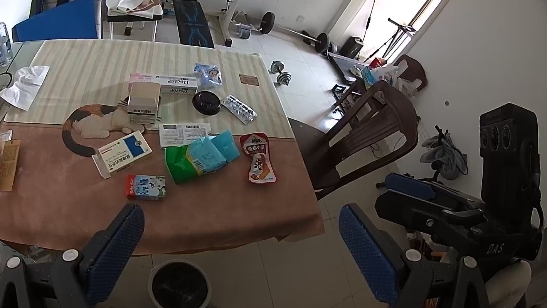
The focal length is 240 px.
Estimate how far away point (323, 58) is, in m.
2.92
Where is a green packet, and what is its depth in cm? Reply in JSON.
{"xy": [181, 165], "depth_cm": 50.6}
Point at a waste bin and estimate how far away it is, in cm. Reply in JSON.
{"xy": [179, 286], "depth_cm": 87.8}
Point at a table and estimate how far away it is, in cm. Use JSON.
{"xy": [200, 214], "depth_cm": 50.5}
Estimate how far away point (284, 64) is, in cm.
241.7
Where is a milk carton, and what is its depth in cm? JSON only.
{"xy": [146, 187], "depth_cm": 46.4}
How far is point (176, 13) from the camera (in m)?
1.94
